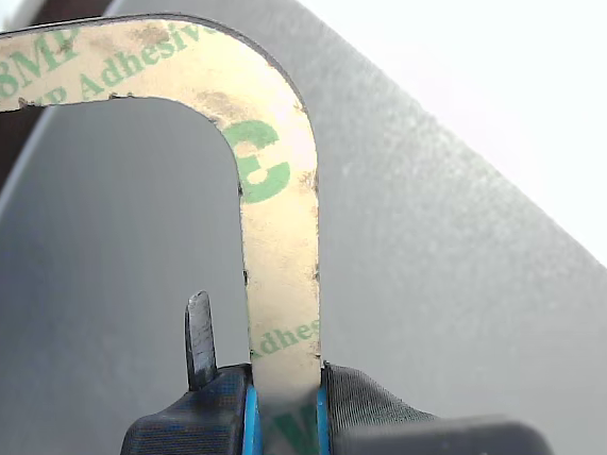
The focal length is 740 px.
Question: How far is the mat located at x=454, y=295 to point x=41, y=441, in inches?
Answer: 6.4 in.

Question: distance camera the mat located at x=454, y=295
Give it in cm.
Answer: 24.1 cm.

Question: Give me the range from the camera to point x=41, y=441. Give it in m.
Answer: 0.253 m.

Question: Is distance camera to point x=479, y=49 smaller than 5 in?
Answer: No.

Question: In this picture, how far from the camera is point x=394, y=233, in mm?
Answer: 231 mm.

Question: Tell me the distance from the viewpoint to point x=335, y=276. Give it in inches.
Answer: 9.3 in.

